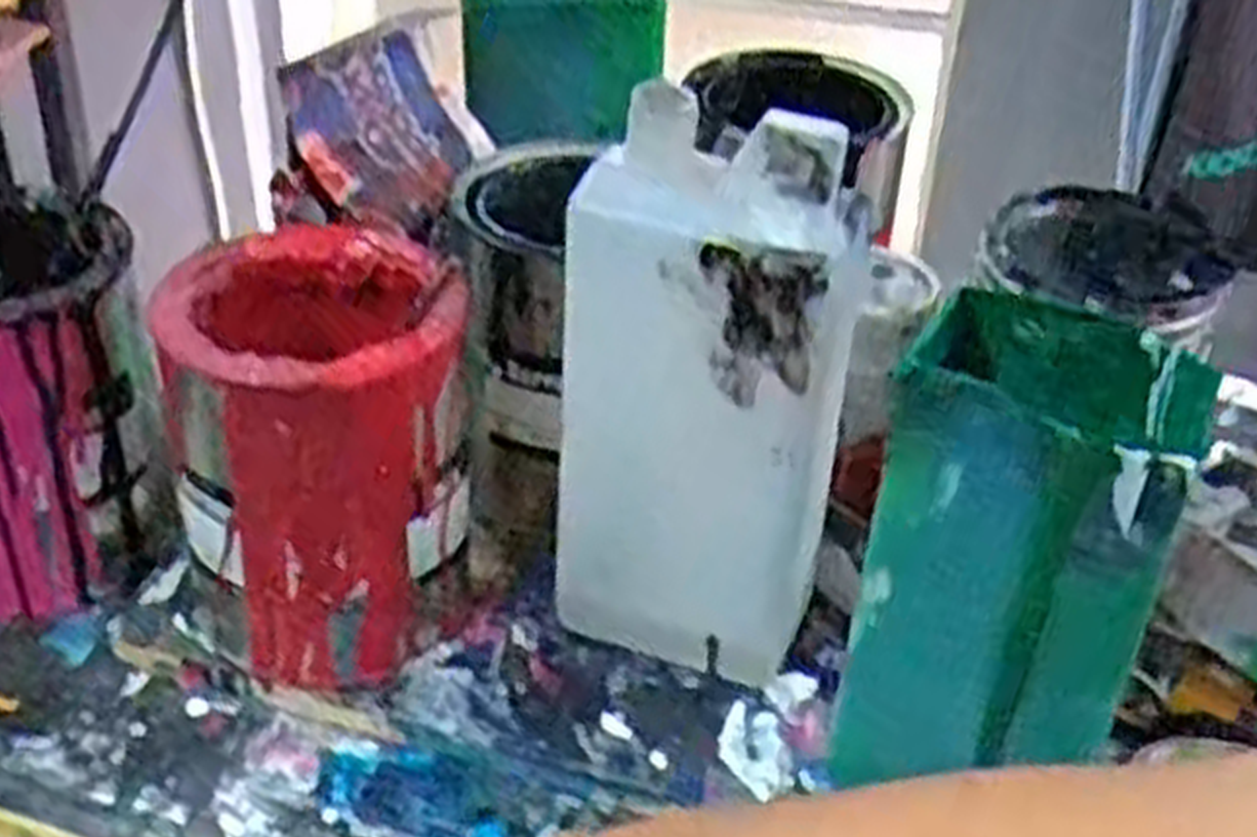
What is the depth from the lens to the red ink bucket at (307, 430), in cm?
56.9
